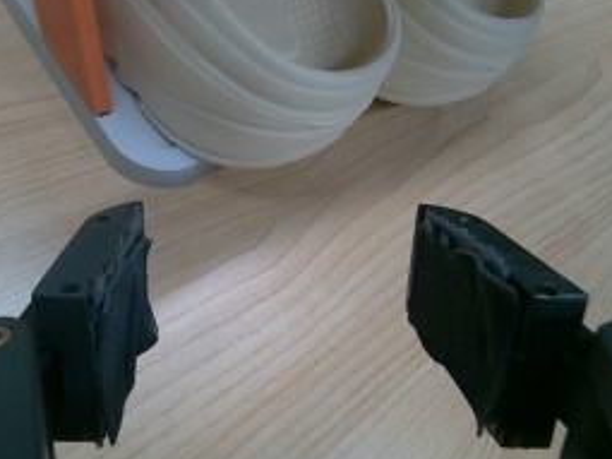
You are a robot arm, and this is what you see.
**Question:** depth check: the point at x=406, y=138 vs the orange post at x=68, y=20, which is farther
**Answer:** the point at x=406, y=138

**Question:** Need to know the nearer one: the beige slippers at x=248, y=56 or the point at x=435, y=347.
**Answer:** the point at x=435, y=347

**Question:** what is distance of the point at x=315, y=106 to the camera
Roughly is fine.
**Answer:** 6 inches

